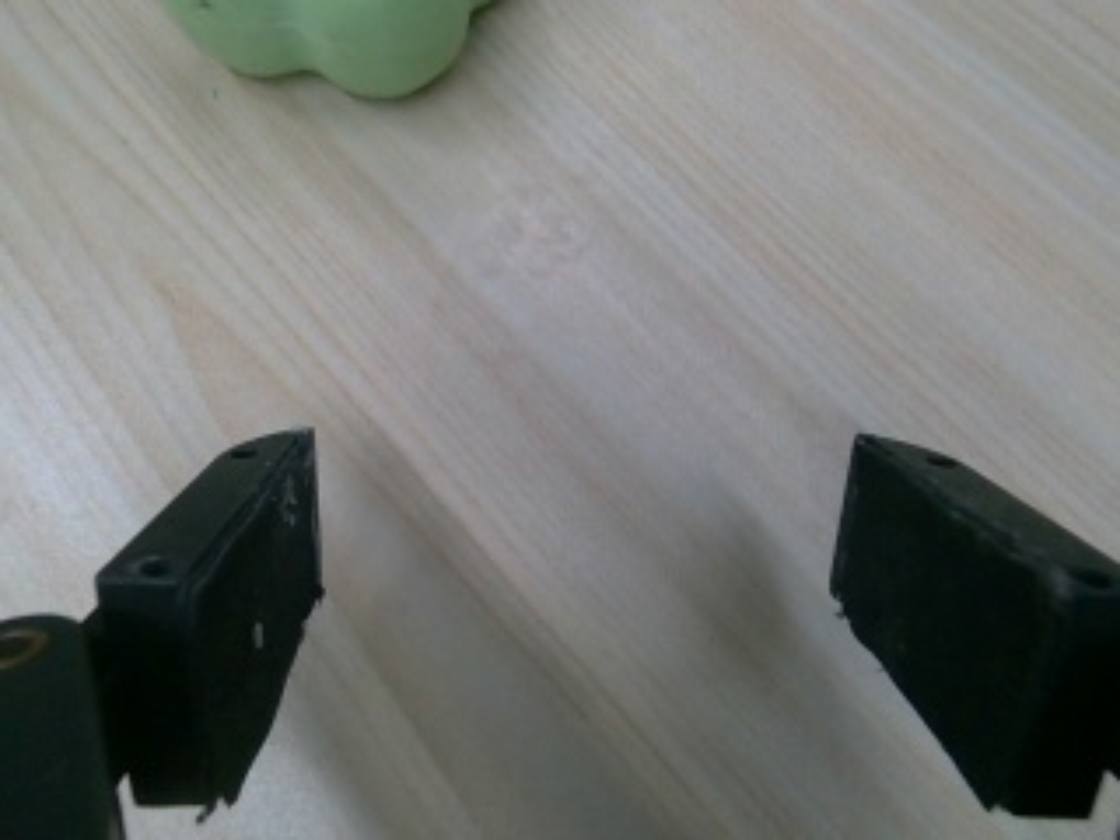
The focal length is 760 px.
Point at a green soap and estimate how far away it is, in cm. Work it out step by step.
Location: (376, 43)
Edge pixels: (204, 49), (460, 49)
Size in pixels = 460 − 204 = 256 px
Real size ≈ 4.2 cm
Depth = focal length × real size ÷ size in pixels = 760 × 4.2 ÷ 256 = 12.5 cm
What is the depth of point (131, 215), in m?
0.13
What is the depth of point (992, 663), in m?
0.07
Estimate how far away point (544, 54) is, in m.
0.14
